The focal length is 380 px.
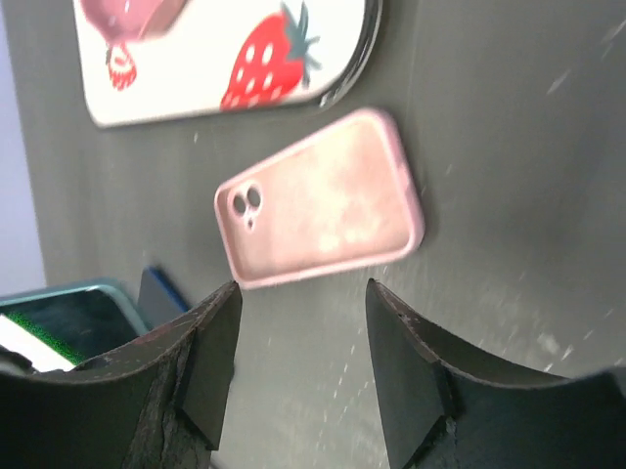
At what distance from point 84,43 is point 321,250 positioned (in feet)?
1.132

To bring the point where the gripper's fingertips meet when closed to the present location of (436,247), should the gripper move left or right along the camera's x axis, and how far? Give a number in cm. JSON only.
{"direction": "right", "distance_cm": 6.4}

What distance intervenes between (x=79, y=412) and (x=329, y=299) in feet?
0.644

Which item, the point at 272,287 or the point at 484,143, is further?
the point at 272,287

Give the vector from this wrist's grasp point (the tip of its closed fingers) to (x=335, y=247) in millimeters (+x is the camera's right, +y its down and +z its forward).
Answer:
(17, -14, 79)

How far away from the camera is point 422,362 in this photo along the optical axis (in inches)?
3.12

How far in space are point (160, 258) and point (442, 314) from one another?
0.287 meters

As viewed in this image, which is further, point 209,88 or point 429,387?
point 209,88

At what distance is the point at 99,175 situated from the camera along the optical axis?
1.474 feet

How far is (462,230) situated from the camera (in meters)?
0.178

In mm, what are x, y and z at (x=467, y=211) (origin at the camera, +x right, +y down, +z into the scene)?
(71, -12, 175)

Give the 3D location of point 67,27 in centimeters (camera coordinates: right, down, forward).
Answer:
(-28.7, -24.5, 44.2)

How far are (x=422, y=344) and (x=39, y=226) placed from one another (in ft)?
2.502

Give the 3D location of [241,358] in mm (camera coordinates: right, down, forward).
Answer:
(-59, 99, 315)

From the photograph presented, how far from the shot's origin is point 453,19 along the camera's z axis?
0.541 ft

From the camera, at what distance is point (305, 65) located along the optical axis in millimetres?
215

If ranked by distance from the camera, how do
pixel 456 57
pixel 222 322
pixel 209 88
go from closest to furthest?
pixel 222 322 < pixel 456 57 < pixel 209 88

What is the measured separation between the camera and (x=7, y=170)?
650mm

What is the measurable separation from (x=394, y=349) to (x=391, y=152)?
0.374 feet

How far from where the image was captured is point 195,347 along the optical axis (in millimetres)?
90

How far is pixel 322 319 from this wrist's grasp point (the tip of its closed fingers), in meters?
0.102

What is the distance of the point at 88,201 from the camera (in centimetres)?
48.7

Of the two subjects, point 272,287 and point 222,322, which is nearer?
point 222,322

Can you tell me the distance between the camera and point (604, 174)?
0.457 ft

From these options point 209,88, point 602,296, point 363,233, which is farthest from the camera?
point 209,88

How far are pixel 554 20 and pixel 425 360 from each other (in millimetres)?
141

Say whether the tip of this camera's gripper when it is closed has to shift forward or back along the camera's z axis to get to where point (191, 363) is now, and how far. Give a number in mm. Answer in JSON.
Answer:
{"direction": "back", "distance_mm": 62}
